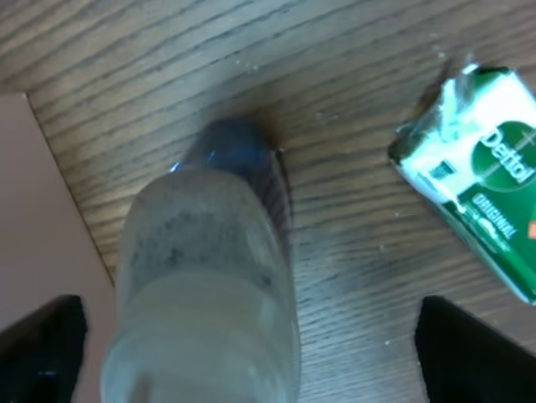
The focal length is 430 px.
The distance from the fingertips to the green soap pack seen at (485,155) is 4.9 inches.
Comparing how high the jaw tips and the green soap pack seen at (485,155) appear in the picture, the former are lower.
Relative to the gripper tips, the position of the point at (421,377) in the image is lower.
